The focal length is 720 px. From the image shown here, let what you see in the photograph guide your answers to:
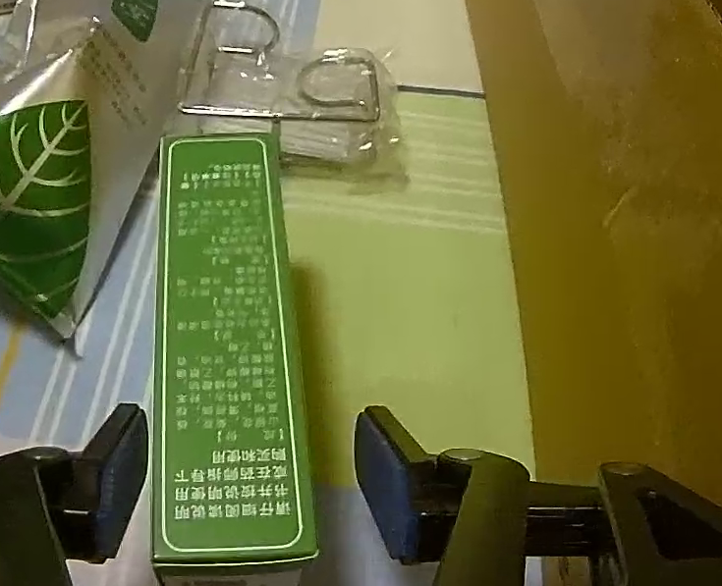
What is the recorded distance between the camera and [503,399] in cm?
21.2

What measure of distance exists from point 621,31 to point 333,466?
0.129 metres

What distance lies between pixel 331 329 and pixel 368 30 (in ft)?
0.515

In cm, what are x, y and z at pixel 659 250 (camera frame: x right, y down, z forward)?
(5.7, -0.7, 13.2)

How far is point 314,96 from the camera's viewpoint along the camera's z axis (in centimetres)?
26.2

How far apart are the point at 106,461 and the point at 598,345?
0.109 meters

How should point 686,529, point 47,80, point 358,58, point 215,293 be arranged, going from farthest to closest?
point 358,58
point 47,80
point 215,293
point 686,529

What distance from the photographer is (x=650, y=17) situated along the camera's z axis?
0.437 ft

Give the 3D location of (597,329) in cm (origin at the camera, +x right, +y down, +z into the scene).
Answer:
(5.4, 0.9, 16.3)

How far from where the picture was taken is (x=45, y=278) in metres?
0.198

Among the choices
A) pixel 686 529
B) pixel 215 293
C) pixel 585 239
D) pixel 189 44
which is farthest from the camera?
pixel 189 44

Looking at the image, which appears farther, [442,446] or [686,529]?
[442,446]

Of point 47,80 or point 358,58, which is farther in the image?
point 358,58

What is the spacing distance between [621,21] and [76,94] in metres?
0.154

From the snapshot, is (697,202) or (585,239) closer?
(697,202)

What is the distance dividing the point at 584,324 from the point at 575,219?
2.8 centimetres

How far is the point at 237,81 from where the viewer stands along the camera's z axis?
0.852ft

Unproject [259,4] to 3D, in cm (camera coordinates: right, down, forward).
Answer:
(-4.4, -13.1, 31.4)

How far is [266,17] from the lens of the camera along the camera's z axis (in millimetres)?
308

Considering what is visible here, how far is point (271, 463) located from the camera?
0.118 meters

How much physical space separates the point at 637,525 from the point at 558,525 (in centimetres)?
1.5

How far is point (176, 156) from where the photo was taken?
6.83 inches

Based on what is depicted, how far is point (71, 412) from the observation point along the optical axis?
0.190m
